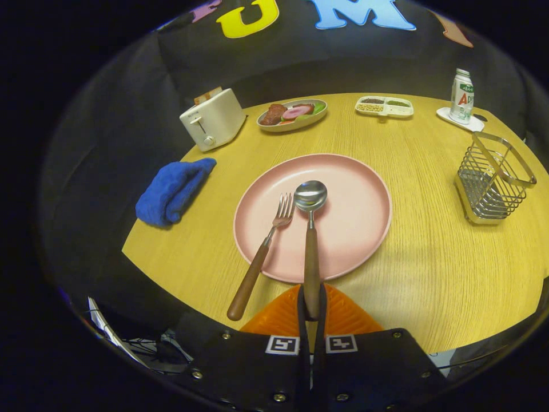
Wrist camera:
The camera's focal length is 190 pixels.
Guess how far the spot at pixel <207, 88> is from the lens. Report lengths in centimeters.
54

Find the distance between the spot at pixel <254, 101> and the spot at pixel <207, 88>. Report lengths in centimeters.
20

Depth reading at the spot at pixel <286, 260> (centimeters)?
21

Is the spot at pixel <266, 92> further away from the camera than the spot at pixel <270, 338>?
Yep.

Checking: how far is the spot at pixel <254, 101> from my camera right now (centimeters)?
60

